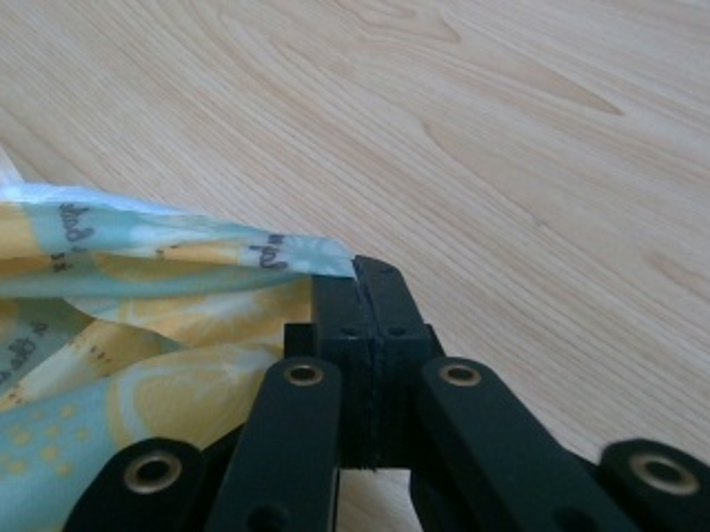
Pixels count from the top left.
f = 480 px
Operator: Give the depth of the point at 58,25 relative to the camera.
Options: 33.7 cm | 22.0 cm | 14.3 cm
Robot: 22.0 cm
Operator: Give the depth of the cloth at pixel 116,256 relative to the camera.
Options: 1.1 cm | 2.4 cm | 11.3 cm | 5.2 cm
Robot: 11.3 cm
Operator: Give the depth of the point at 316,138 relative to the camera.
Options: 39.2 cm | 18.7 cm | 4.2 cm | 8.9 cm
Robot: 18.7 cm
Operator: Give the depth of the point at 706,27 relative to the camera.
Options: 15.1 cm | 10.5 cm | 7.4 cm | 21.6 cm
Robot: 21.6 cm
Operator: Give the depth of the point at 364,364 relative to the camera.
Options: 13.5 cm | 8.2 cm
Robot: 8.2 cm
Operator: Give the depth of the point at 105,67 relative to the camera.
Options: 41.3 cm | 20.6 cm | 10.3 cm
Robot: 20.6 cm
